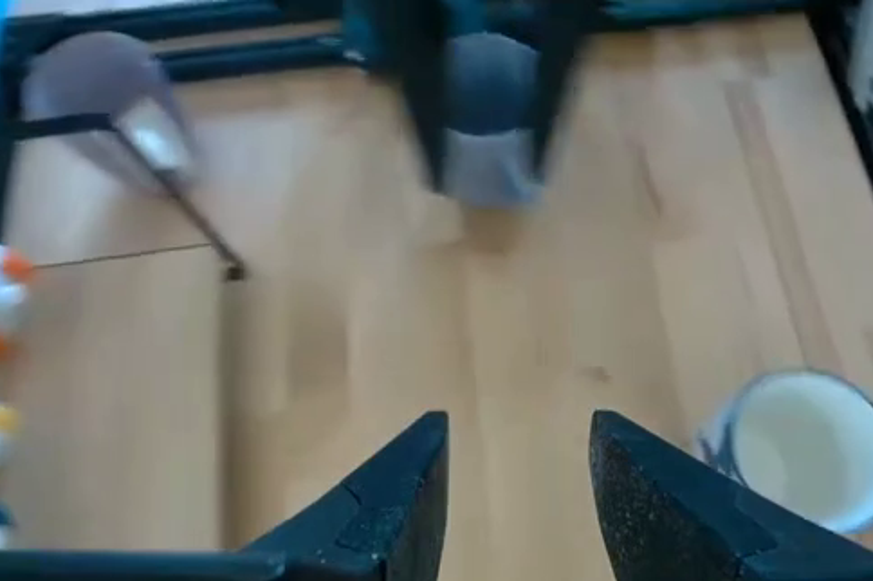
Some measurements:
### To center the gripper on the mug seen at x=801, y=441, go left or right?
Right

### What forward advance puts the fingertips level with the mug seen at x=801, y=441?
~0.175 m

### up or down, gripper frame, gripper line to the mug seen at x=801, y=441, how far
0.106 m down

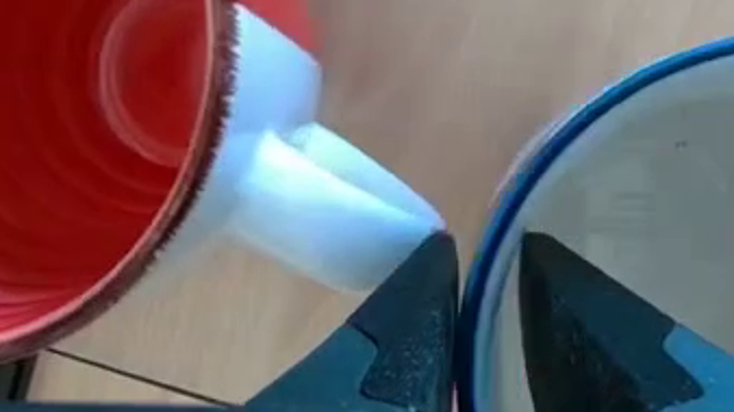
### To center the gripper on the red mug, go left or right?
Left

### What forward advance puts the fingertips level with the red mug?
~0.044 m

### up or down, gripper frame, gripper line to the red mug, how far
0.018 m up

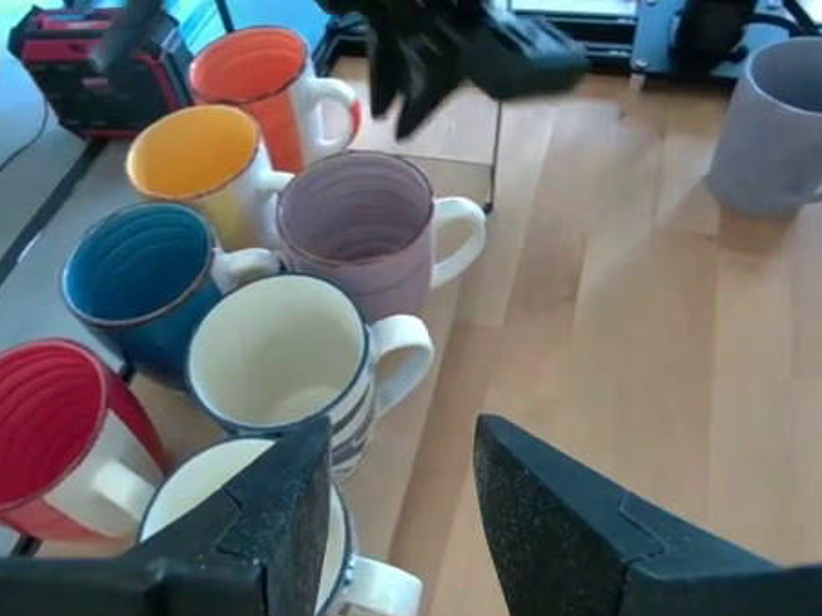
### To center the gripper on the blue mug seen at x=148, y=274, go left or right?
Left

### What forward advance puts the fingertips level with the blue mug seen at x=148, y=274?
~0.253 m

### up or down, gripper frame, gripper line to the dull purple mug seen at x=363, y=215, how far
0.002 m up

